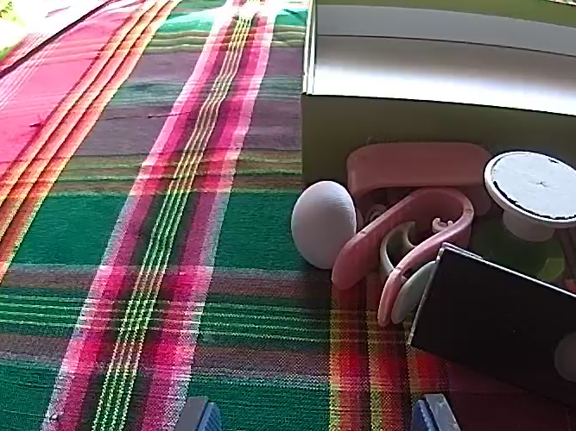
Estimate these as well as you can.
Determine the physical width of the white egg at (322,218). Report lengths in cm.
~1.9 centimetres
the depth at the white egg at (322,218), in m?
~0.150 metres
